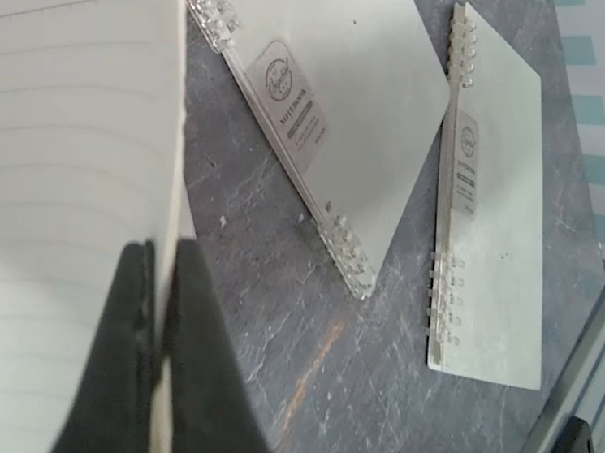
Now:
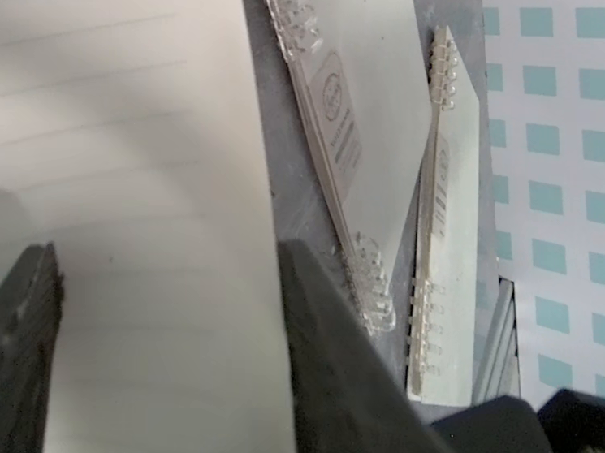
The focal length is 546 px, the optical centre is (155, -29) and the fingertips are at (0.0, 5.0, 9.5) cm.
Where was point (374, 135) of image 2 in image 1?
[347, 113]
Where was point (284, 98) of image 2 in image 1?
[223, 82]
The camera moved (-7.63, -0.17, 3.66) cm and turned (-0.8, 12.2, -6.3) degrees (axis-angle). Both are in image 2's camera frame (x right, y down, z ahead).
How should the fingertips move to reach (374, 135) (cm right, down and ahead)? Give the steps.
Match in image 1: (347, 113)
Lens distortion: small
With the camera's turn undone = (347, 113) rotated by (0.8, -12.2, 6.3) degrees = (208, 111)
Disparity in x = 208 - 374 = -166 px
Pixels from centre = 208 - 155 = 53 px
Depth = (focal length × move right - pixels from centre × move ahead) / disparity = (546 × (-7.63) - 53 × 3.66) / (-166) = (-4165.98 - 193.98) / (-166) = -4359.96 / (-166) = 26.3 cm
Right of the camera ≈ 10.6 cm
Down from the camera ≈ 7.4 cm
From the fingertips = (right, down, depth) - fingertips = (10.6, 7.4, 26.3) - (0.0, 5.0, 9.5) = (10.6, 2.4, 16.8) cm
Between the fingers? no
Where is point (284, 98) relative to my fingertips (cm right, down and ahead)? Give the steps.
Match in image 1: (223, 82)
Lens distortion: small
With the camera's turn undone = (223, 82) rotated by (0.8, -12.2, 6.3) degrees = (94, 74)
Disparity in x = 94 - 284 = -190 px
Pixels from centre = 94 - 155 = -61 px
Depth = (focal length × move right - pixels from centre × move ahead) / disparity = (546 × (-7.63) - (-61) × 3.66) / (-190) = (-4165.98 - (-223.26)) / (-190) = -3942.72 / (-190) = 20.8 cm
Right of the camera ≈ 4.9 cm
Down from the camera ≈ 4.6 cm
From the fingertips = (right, down, depth) - fingertips = (4.9, 4.6, 20.8) - (0.0, 5.0, 9.5) = (4.9, -0.4, 11.3) cm
Between the fingers? no
